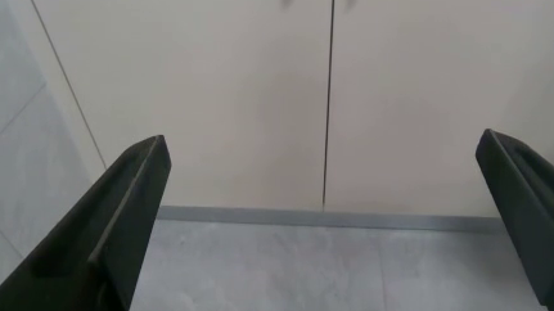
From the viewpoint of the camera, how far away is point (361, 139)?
0.715m

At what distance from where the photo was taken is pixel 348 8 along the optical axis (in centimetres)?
55.6

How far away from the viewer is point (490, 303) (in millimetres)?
813

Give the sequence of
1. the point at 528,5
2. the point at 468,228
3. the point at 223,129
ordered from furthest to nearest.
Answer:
the point at 468,228, the point at 223,129, the point at 528,5

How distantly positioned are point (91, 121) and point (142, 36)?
0.198m

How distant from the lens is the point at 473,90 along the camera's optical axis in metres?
0.627

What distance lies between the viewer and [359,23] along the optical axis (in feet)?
1.866

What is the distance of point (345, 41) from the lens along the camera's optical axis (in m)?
0.588

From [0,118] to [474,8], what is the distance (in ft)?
2.105

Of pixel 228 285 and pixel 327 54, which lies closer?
pixel 327 54

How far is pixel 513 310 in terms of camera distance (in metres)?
0.800

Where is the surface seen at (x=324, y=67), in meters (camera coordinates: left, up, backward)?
(-0.071, 0.130, -0.621)

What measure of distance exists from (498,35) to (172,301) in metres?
0.749

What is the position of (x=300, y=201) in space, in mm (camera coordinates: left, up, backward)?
(-48, -92, -840)

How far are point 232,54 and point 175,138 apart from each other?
0.660 feet

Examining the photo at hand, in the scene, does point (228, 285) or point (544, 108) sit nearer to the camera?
point (544, 108)

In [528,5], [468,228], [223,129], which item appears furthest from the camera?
[468,228]

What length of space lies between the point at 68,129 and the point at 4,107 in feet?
0.507

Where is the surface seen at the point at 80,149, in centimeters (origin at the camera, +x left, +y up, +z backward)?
(35.0, 1.0, -75.9)

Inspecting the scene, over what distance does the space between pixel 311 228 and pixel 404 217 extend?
20.9 cm

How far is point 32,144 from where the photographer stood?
0.633 meters

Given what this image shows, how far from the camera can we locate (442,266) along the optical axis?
874 millimetres
